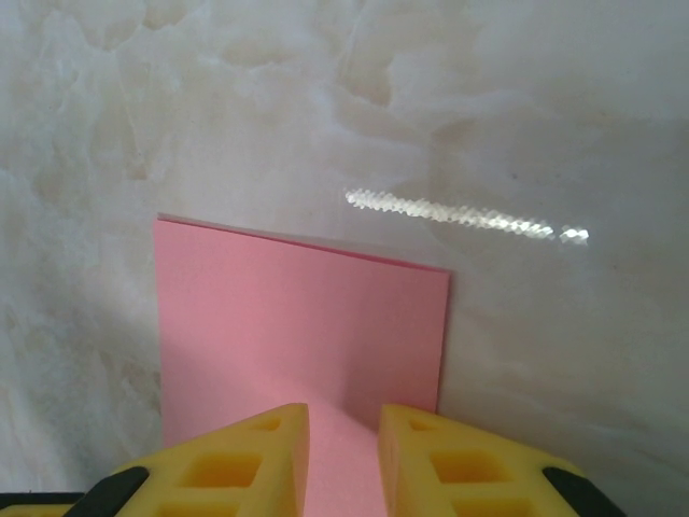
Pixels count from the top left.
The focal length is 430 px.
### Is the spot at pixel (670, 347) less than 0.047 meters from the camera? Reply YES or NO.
NO

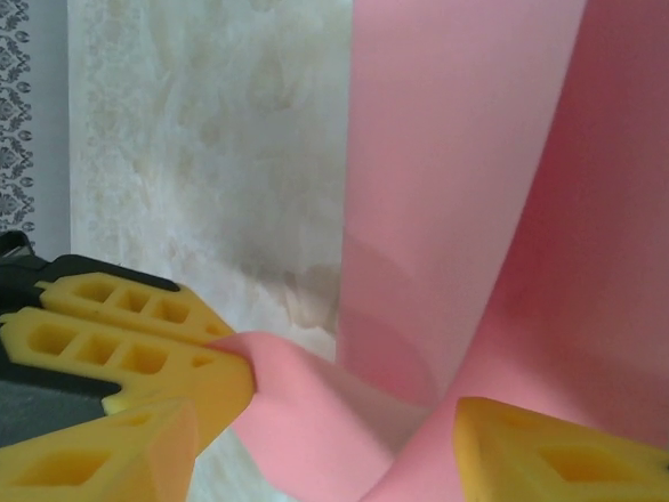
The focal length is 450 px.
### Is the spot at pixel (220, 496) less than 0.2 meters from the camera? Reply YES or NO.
NO

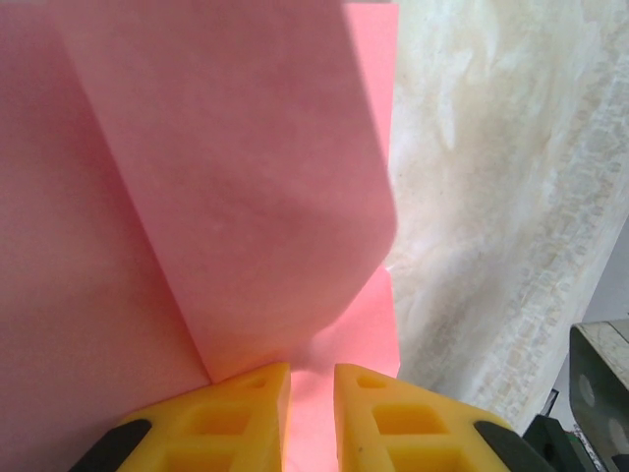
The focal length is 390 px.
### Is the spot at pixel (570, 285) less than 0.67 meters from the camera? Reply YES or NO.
YES

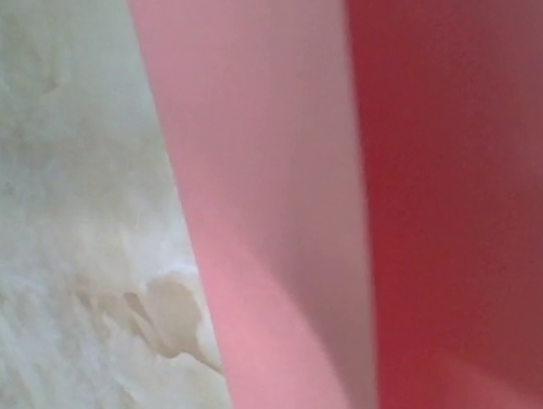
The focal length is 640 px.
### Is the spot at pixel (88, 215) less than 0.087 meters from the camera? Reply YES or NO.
NO

